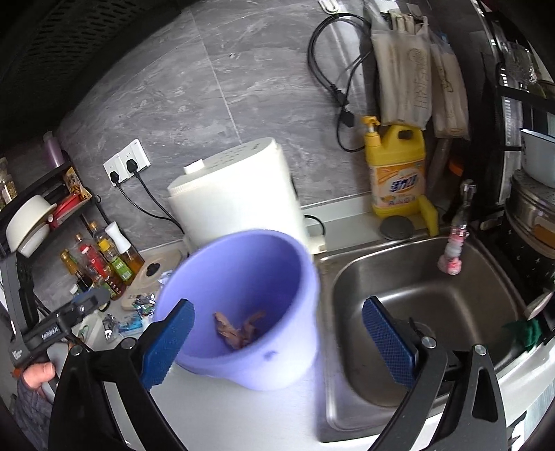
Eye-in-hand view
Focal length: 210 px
Quick one: depth of point 206,195?
A. 1341 mm B. 278 mm C. 611 mm

B

Quick one: depth of point 271,177?
A. 147 mm B. 286 mm

B

What's the camera depth reading for point 415,340?
A. 65 mm B. 31 mm C. 15 mm

A

